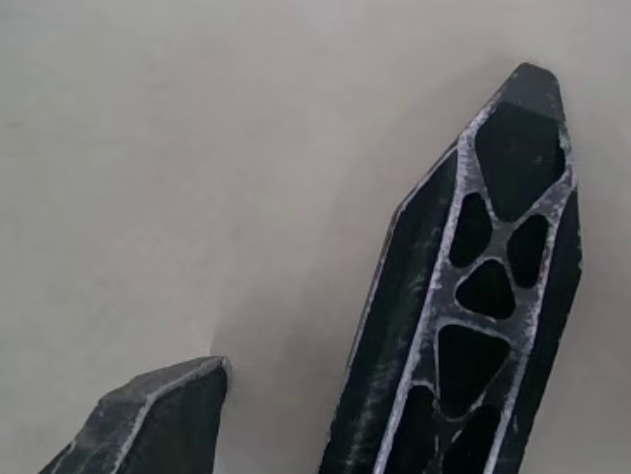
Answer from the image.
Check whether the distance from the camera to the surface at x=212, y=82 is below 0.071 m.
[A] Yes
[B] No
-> [B]
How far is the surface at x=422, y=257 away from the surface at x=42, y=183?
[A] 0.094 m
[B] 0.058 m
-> [B]
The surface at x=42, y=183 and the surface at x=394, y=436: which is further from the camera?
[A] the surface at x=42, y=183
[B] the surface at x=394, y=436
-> [A]
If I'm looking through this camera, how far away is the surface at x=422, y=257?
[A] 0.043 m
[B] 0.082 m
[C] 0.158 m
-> [B]
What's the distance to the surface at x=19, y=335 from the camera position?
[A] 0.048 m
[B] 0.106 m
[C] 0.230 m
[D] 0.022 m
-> [B]
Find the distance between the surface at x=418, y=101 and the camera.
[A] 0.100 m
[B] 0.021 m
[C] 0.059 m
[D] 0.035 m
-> [A]
